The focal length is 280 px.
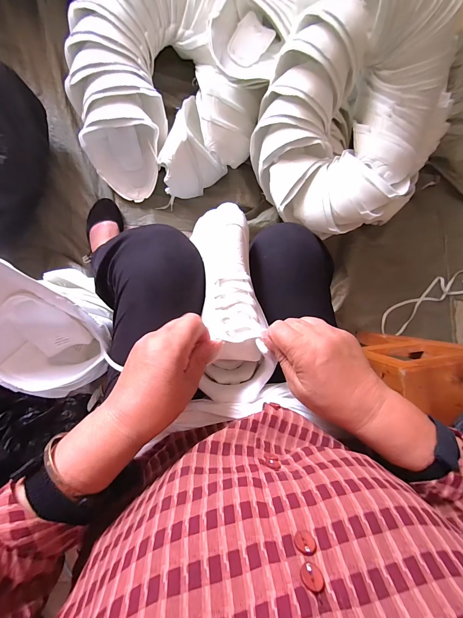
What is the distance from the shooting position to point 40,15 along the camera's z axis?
0.740 m

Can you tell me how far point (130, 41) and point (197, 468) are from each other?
872 millimetres

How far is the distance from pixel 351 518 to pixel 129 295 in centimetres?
29.5

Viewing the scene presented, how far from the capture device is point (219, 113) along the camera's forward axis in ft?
2.217

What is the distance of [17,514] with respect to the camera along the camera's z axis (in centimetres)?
20.9

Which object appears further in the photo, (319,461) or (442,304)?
(442,304)

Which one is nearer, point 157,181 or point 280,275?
point 280,275

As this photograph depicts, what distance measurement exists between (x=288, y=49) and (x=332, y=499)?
79.2cm

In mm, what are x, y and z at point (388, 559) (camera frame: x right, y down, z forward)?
(92, 146, 164)

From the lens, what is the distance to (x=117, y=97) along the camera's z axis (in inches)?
26.58

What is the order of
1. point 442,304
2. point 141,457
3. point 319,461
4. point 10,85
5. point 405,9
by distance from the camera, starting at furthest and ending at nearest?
point 442,304
point 10,85
point 405,9
point 141,457
point 319,461

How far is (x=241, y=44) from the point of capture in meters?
0.645

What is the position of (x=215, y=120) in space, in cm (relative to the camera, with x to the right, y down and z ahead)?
(-3.9, -45.2, 67.2)

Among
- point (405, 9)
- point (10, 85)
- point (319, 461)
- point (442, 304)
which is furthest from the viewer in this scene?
point (442, 304)

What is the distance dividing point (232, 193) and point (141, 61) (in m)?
0.362

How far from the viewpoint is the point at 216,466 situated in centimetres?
24.8

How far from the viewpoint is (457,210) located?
0.941 metres

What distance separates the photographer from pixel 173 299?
328 mm

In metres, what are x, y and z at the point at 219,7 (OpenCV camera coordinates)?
(-0.026, -0.663, 0.615)

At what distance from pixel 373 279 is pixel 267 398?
0.725 m

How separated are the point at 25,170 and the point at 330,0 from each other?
2.401 feet

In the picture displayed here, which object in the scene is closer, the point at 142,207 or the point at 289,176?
the point at 289,176

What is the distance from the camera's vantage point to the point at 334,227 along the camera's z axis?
67.2 cm
